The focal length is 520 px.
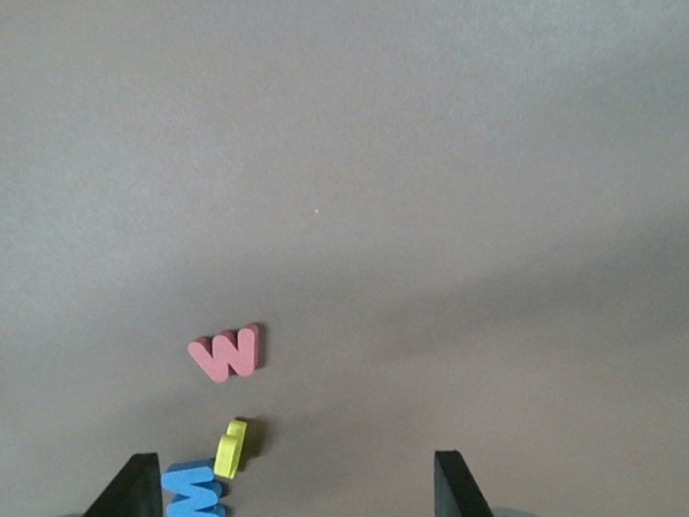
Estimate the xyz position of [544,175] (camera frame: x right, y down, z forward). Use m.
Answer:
(0.088, -0.036, 0.231)

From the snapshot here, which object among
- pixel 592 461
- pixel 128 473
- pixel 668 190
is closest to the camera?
pixel 128 473

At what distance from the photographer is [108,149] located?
0.813ft

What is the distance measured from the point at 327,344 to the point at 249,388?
0.160 ft

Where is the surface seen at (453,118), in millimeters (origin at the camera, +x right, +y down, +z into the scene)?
(47, -61, 230)

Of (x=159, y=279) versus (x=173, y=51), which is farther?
(x=159, y=279)

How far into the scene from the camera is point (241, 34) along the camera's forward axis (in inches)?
9.10

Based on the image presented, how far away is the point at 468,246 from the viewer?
0.789 ft

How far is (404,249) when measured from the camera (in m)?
0.244

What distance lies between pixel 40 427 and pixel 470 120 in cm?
28.1

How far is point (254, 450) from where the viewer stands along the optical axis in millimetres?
275

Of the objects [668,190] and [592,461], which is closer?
[668,190]

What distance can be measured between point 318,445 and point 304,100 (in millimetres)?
173

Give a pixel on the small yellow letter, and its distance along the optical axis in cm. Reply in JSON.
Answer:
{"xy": [231, 446], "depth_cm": 25.3}

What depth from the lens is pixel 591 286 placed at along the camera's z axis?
239 mm

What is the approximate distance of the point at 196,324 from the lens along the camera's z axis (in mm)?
262

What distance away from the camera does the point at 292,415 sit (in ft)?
0.880

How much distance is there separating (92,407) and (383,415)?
0.525 ft
